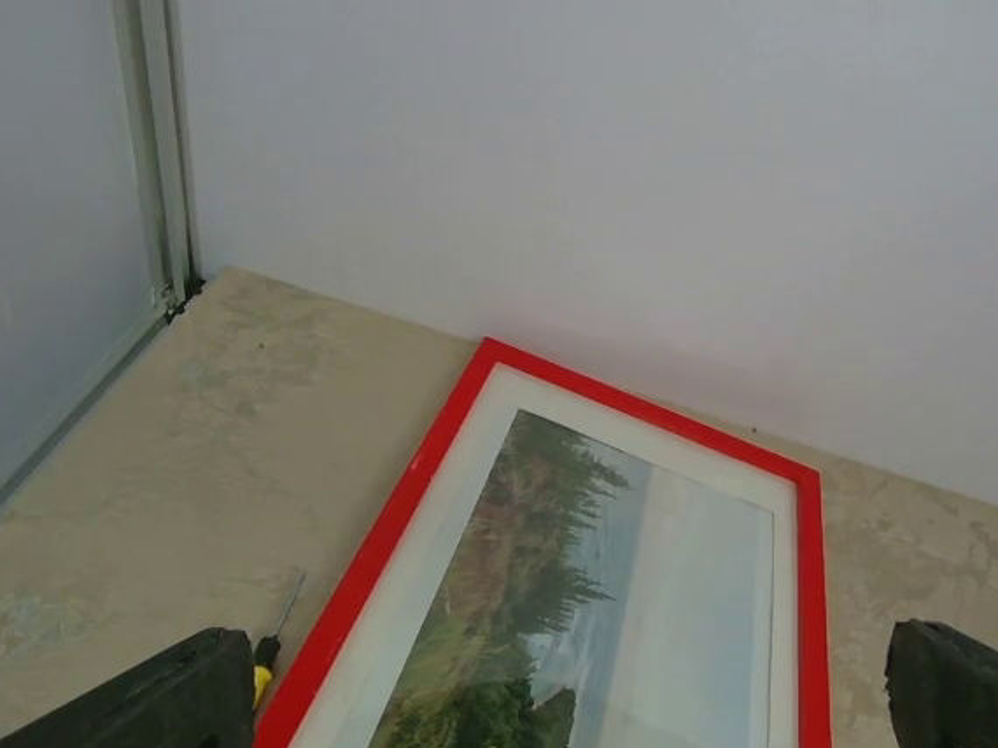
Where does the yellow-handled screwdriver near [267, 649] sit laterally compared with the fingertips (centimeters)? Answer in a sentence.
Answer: To line the gripper up with the yellow-handled screwdriver near [267, 649], it needs to move 17.3 cm left.
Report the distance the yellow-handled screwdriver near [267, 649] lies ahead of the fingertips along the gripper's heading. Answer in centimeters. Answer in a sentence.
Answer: The gripper's remaining advance to be level with the yellow-handled screwdriver near [267, 649] is 22.2 cm.
